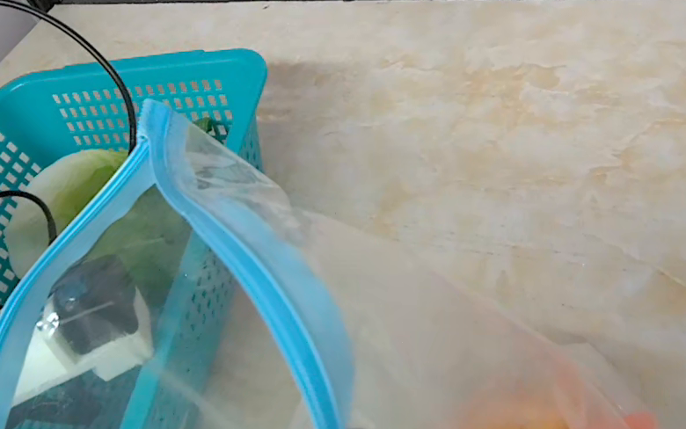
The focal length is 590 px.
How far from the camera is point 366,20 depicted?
23.48 inches

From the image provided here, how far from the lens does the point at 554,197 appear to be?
42.2 centimetres

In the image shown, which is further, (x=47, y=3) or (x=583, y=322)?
(x=47, y=3)

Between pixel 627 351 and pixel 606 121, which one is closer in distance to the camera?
pixel 627 351

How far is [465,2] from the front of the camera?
568mm

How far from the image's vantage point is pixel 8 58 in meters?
0.743

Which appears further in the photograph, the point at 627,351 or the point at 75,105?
the point at 75,105

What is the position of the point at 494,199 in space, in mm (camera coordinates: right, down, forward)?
(110, -13, 434)

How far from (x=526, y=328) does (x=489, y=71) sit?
0.740 feet

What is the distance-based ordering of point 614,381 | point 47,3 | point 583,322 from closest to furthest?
1. point 614,381
2. point 583,322
3. point 47,3

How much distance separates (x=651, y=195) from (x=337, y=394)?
376mm

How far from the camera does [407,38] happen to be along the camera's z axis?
561mm

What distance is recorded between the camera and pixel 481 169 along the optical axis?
1.481 ft

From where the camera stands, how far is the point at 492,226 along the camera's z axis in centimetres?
42.2

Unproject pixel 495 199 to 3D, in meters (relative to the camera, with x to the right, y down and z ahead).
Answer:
(0.110, -0.013, 0.433)

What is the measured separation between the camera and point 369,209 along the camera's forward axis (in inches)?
18.05

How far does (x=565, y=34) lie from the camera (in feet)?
1.663

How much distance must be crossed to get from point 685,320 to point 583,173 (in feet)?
0.372

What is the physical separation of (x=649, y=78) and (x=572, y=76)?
5.6 cm

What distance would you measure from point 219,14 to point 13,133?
0.867 ft

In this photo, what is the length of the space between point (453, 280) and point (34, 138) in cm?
39.4

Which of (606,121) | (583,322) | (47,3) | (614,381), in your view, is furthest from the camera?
(47,3)

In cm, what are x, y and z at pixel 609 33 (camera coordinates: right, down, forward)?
(22.9, -14.7, 49.5)
